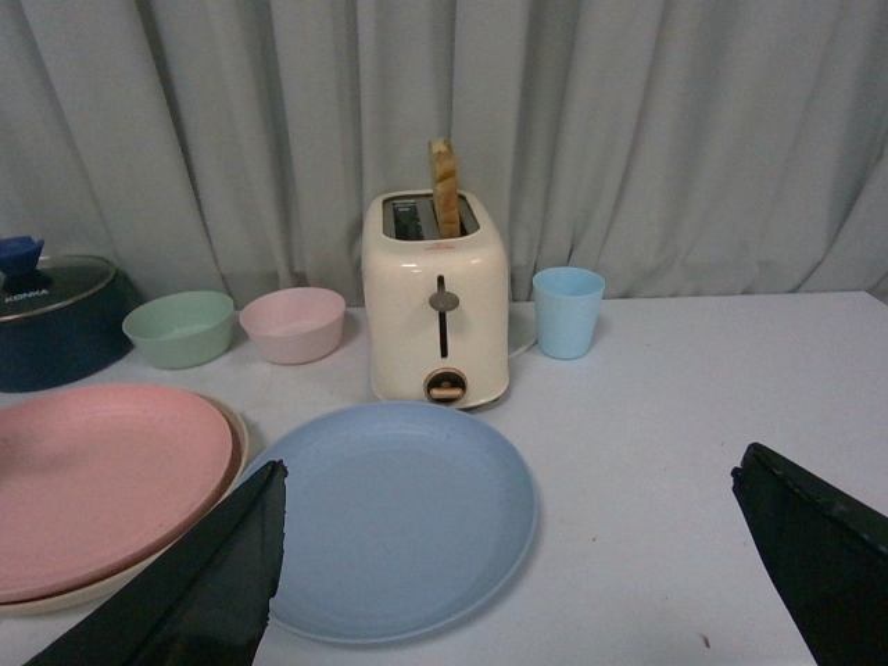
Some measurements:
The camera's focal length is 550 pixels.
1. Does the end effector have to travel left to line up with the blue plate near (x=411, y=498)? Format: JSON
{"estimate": true}
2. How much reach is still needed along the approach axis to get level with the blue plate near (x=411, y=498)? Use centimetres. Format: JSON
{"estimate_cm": 24.0}
